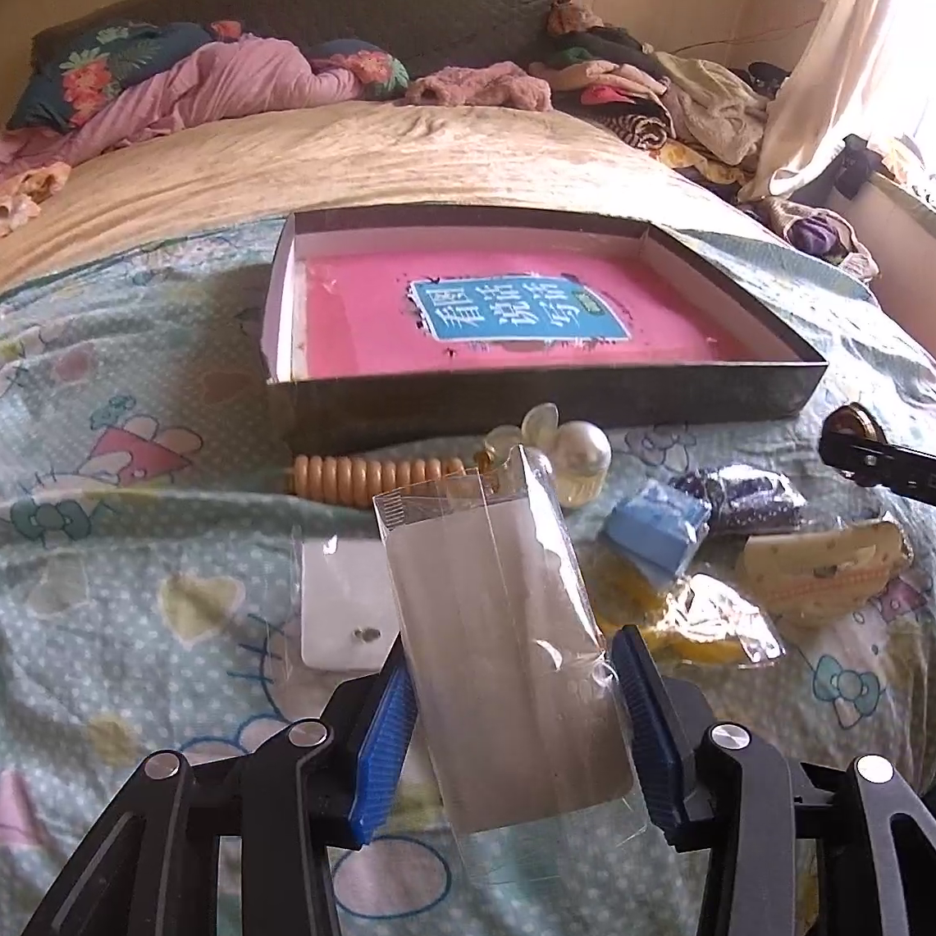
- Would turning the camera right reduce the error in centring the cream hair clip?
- Yes.
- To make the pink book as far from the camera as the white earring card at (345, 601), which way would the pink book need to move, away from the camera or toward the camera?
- Toward the camera.
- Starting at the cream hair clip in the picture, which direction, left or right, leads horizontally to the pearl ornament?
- Left.
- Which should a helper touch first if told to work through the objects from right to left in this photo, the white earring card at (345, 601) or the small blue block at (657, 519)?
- The small blue block.
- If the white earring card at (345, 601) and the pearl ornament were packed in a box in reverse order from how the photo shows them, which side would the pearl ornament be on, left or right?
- Left.
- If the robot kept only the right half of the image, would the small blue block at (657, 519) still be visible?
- Yes.
